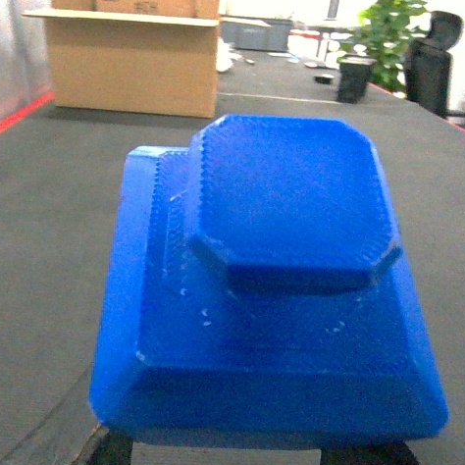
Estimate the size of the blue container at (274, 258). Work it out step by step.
True size: about 5.7 cm
Opposite edges: (266, 447), (281, 118)
Apparent size = sqrt((281 - 266)^2 + (447 - 118)^2) = 329 px
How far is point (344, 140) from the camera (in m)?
0.07
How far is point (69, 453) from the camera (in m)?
0.06
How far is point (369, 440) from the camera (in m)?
0.07
